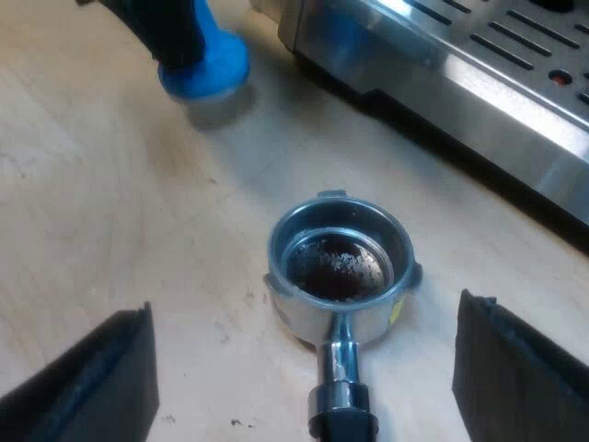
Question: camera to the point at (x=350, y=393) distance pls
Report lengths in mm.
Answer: 205 millimeters

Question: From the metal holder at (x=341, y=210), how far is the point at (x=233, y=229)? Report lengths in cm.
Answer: 6.4 centimeters

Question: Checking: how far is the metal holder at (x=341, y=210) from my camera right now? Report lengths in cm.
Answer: 24.5 centimeters

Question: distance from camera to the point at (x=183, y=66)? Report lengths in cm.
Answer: 28.9 centimeters

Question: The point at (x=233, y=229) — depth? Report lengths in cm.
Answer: 28.1 centimeters

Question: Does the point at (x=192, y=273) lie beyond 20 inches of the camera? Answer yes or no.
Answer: No

